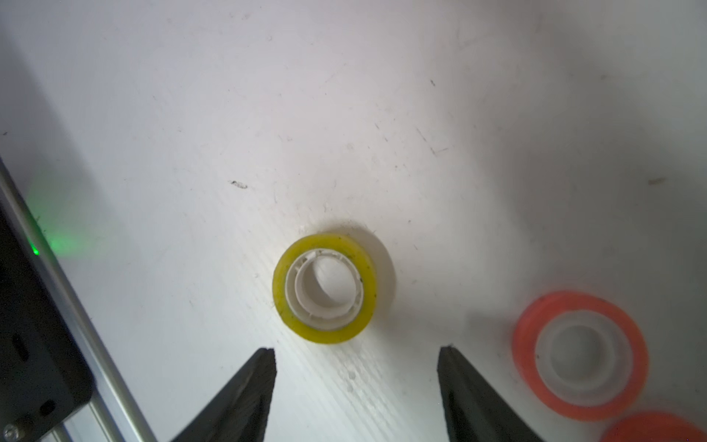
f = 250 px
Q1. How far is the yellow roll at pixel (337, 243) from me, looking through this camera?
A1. approximately 11.0 cm

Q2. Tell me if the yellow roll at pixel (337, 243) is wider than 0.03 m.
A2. yes

